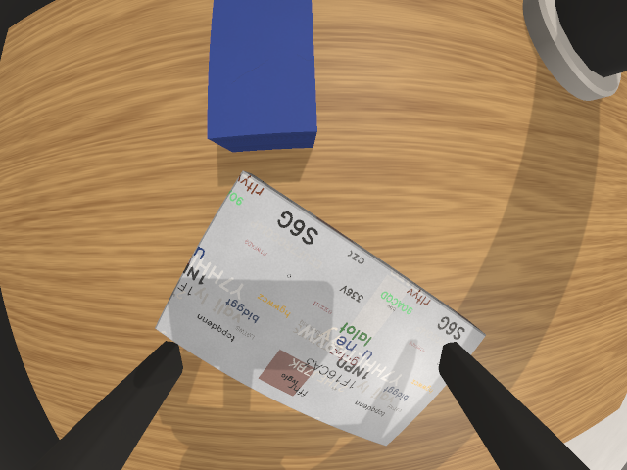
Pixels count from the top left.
Where along the depth axis is pixel (157,275), counting from the camera? Spell it out. fourteen centimetres
How far away from the viewer does the block at (262,75) sit? Spell it out. nine centimetres
From this vantage point, how far off is pixel (418,264)? Spell it out. fourteen centimetres
Judging from the image, how far is the box at (311,316) from the block at (262,75)? Spell it out. nine centimetres
